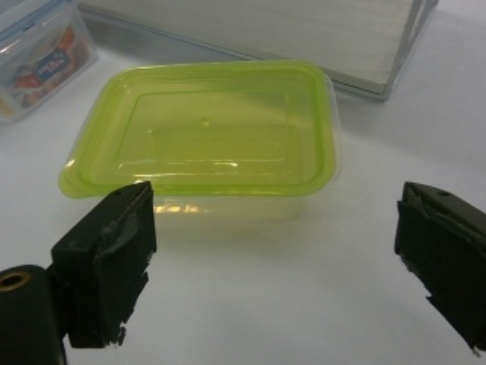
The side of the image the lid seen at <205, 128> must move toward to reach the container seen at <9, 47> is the left.
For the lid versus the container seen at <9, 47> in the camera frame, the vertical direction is down.
